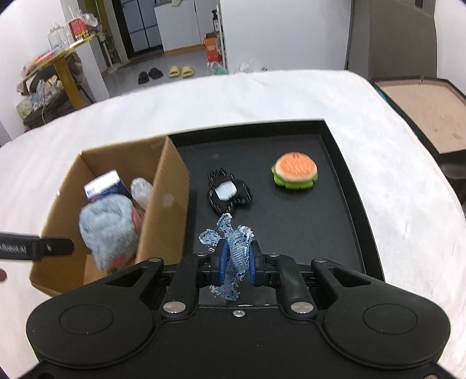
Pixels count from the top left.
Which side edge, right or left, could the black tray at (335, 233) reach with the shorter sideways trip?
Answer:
right
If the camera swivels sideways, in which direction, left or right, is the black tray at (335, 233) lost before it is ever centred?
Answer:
left
